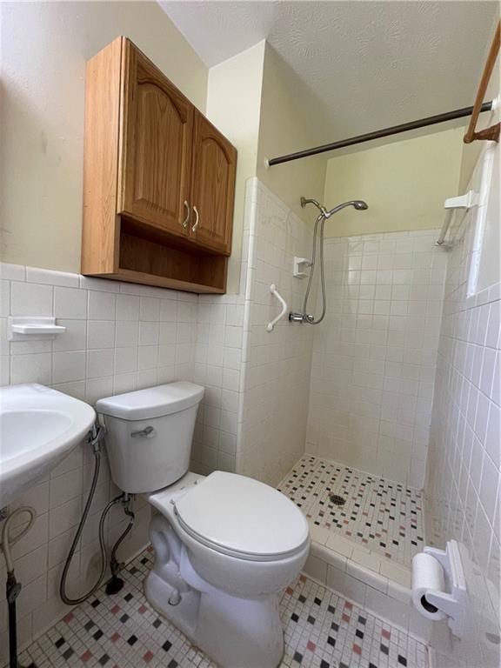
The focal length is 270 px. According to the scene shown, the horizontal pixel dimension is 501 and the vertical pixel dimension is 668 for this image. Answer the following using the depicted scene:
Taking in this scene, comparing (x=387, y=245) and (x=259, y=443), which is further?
(x=387, y=245)

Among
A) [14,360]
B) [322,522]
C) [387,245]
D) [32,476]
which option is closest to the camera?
[32,476]

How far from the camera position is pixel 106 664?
0.87 metres

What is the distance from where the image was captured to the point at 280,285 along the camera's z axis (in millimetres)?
1597

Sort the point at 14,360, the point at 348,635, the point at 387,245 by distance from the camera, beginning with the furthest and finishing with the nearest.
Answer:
1. the point at 387,245
2. the point at 348,635
3. the point at 14,360

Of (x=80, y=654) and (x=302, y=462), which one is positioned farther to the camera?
(x=302, y=462)

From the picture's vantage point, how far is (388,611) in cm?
106

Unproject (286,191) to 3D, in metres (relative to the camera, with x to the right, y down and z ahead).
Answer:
(0.21, -0.82, 1.59)

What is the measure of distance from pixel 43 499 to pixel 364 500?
1667 millimetres

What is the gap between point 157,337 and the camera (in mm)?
1256

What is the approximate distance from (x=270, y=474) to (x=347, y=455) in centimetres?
71

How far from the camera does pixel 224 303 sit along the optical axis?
4.52 ft

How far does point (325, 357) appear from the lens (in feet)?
7.06

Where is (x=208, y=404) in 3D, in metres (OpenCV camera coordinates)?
(-0.22, 0.37, 1.44)

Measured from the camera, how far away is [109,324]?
104 centimetres

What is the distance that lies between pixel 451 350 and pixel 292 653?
129 cm

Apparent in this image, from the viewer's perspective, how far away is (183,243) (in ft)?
4.02

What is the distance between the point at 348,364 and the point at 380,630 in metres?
1.39

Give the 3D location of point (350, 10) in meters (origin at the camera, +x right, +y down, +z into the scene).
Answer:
(0.40, -1.29, 1.09)

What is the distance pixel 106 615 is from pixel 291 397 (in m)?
1.36

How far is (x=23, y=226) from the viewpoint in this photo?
806 mm

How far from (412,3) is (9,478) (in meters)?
1.91

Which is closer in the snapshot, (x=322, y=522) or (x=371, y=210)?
(x=322, y=522)
